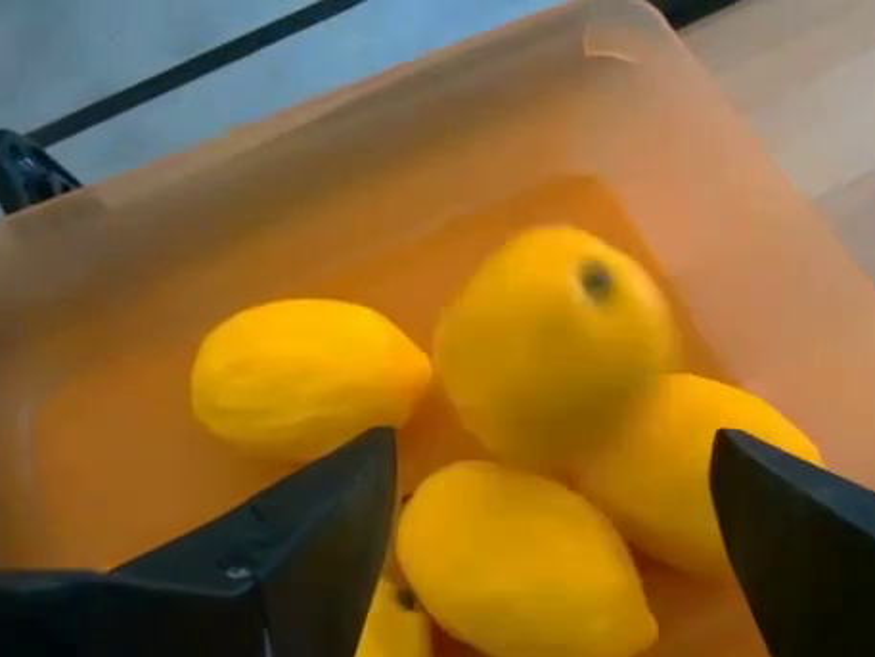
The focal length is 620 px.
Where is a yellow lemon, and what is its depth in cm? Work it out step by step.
Pixel: (519, 571)
Edge pixels: (412, 499), (644, 648)
Span in pixels = √((644 - 412)² + (648 - 499)²) = 276 px
Actual span ≈ 6.7 cm
Distance from the camera = focal length · actual span / span in pixels = 620 · 6.7 / 276 = 15.1 cm
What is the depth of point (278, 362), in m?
0.175
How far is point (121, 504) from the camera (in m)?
0.207
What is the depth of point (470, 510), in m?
0.155
